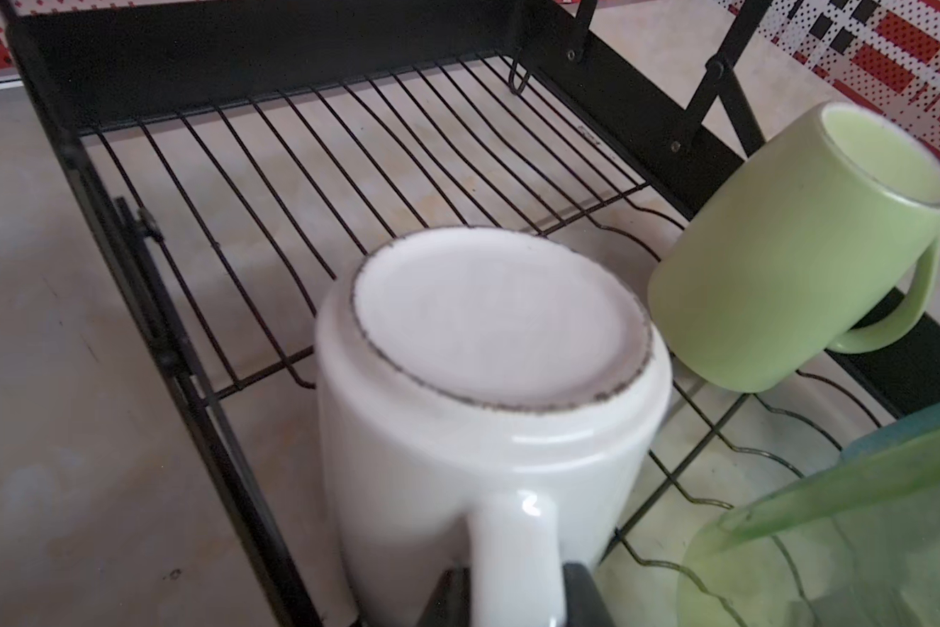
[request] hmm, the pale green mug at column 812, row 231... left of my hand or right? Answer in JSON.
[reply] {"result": "right"}
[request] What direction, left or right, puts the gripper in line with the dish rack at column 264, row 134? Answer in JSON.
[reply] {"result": "left"}
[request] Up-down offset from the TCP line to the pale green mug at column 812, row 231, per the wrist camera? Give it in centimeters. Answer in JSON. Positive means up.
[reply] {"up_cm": 3.6}
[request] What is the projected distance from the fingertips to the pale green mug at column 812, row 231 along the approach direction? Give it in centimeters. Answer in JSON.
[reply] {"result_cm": 10.8}
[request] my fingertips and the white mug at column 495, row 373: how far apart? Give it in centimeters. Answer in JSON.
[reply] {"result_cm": 4.2}
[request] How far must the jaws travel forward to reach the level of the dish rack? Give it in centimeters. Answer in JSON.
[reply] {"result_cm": 23.8}
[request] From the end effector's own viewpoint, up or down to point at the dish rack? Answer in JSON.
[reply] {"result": "up"}
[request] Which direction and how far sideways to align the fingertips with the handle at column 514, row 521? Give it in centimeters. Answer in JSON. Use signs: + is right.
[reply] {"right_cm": 0.1}
